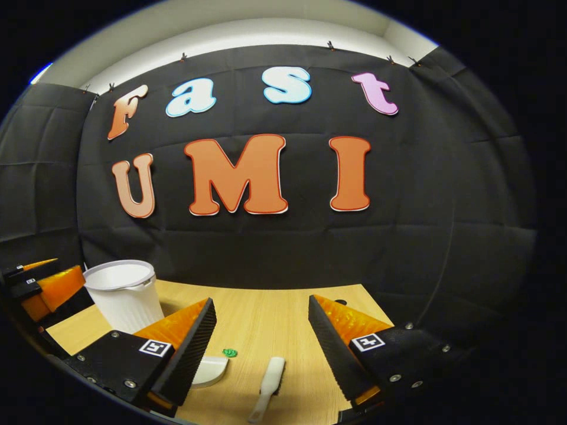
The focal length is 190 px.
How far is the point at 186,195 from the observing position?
61.4 centimetres

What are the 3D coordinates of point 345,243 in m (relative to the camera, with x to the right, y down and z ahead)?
(0.231, 0.126, 0.665)

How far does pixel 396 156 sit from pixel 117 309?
3.423 ft

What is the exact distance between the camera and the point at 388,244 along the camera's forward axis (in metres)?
0.671

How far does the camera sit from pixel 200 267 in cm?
66.4

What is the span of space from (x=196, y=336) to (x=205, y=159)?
62.7 cm

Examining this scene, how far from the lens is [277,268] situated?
2.205 feet

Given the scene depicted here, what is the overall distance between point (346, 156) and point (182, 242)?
0.711 metres

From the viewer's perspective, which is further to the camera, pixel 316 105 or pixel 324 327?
pixel 316 105

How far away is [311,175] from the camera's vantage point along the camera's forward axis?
62.3 cm

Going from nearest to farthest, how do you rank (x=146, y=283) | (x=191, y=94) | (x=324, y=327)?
(x=324, y=327), (x=146, y=283), (x=191, y=94)

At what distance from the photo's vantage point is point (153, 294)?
1.150ft

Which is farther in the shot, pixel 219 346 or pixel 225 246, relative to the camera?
pixel 225 246

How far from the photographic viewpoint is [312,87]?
58.9 cm

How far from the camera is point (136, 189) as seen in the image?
0.599 m

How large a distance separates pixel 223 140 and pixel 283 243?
1.507 feet

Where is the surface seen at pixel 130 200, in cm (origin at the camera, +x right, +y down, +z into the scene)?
(-63.4, -6.1, 60.0)

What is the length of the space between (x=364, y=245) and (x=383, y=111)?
0.632 metres

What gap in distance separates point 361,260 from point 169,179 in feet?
2.675

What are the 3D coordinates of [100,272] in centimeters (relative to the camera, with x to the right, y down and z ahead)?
(-53.7, 20.6, 33.6)

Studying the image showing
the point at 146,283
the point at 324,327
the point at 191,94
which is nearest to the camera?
the point at 324,327

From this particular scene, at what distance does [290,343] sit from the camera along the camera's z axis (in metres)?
0.415

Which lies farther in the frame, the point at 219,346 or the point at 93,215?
the point at 93,215
